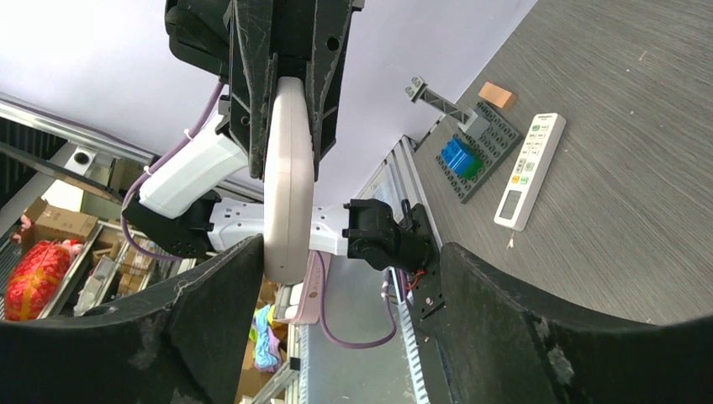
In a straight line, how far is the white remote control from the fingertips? 36.8cm
